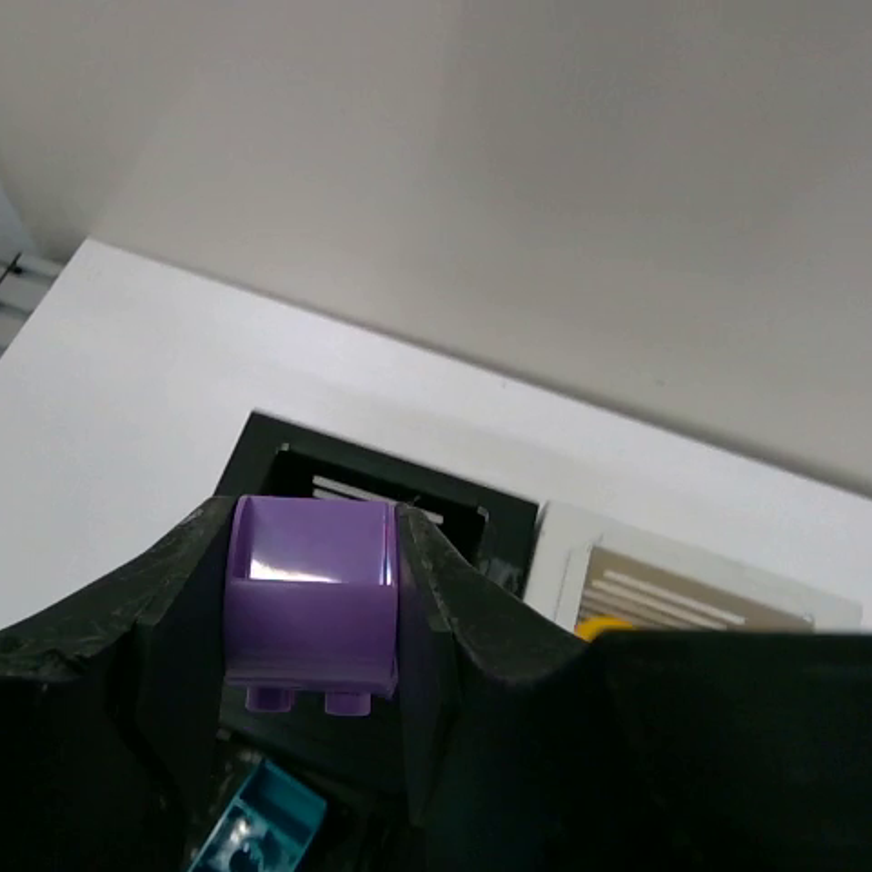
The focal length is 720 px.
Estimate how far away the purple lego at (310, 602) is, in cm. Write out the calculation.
True size ≈ 3.6 cm
Opposite edges: (308, 688), (313, 499)
Size in pixels = √((313 − 308)² + (688 − 499)²) = 189 px
Depth = focal length × true size ÷ size in pixels = 720 × 3.6 ÷ 189 = 13.7 cm
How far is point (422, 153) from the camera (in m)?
0.308
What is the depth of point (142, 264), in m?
0.450
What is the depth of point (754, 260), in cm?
29.3
